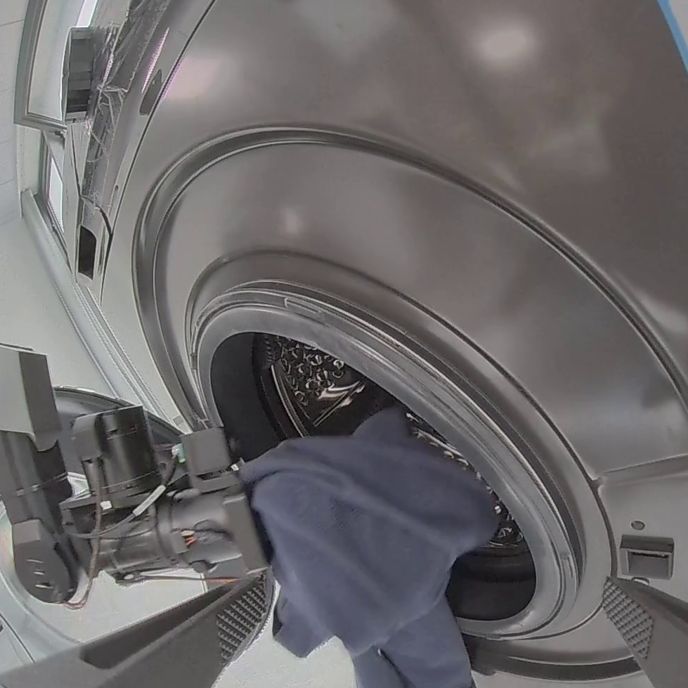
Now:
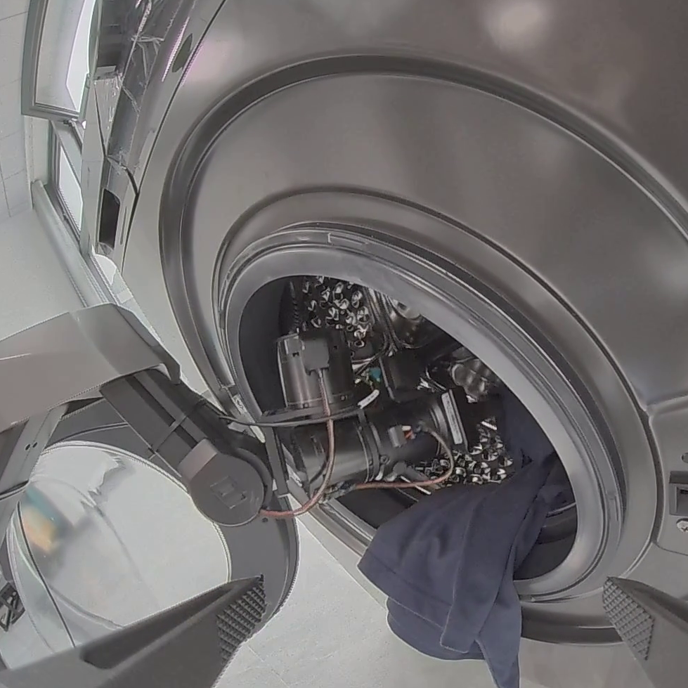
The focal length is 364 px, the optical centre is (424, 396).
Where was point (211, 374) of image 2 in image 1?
[190, 411]
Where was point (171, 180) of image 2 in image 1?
[141, 224]
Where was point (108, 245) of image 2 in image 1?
[87, 276]
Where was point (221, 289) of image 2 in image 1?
[192, 334]
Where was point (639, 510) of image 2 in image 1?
[594, 568]
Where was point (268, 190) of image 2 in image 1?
[232, 246]
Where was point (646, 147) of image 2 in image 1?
[591, 238]
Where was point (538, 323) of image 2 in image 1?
[489, 395]
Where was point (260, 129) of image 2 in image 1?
[222, 188]
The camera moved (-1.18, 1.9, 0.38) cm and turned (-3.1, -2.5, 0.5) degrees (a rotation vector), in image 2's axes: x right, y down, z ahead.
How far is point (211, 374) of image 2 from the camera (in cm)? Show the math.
Match in image 1: (190, 411)
Lens distortion: too large to triangulate
Depth by eye: about 35.2 cm
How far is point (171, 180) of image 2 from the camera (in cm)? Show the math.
Match in image 1: (141, 224)
Lens distortion: too large to triangulate
Depth by eye: about 17.7 cm
